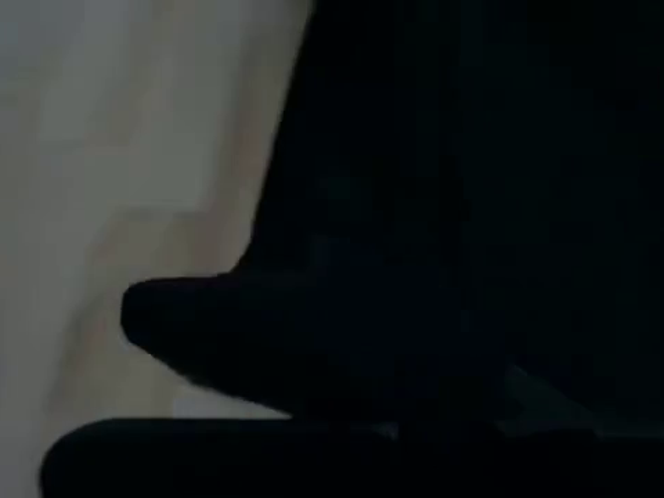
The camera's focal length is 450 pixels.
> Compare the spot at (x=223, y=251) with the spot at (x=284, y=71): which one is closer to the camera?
the spot at (x=223, y=251)
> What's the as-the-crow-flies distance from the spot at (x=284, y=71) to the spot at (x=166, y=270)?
12.4 cm
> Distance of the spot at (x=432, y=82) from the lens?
24.4 cm
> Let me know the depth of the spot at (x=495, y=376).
6.8 cm
